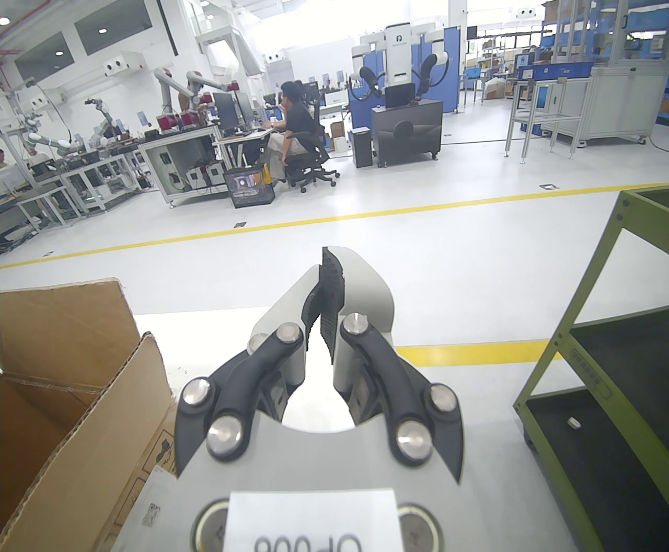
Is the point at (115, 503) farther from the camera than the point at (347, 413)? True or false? False.
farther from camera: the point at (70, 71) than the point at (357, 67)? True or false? True.
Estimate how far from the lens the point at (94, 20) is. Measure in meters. 4.11
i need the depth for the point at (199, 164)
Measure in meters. 3.30
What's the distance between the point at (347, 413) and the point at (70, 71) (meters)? 7.84
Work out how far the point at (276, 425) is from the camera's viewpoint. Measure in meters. 0.06
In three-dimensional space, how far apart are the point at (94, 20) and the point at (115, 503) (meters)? 7.62
